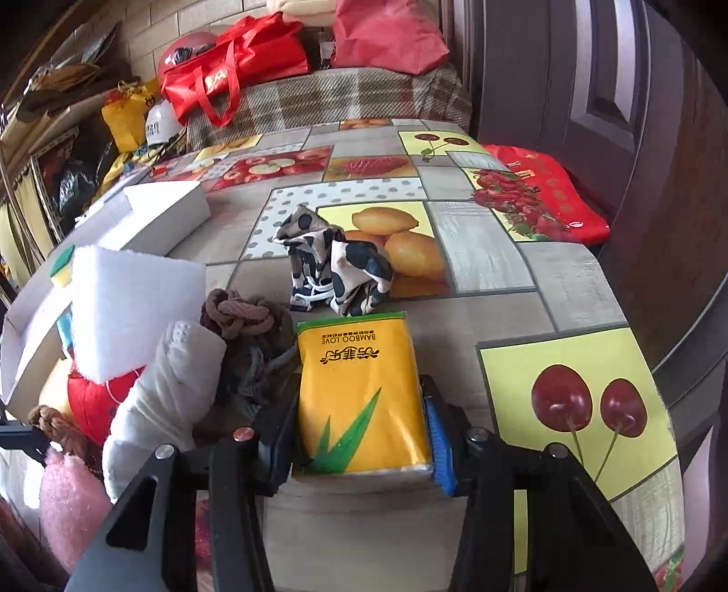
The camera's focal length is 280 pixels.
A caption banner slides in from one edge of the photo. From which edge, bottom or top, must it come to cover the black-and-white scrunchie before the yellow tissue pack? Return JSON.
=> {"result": "top"}
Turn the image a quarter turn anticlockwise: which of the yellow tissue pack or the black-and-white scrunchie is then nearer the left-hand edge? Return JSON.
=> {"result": "the black-and-white scrunchie"}
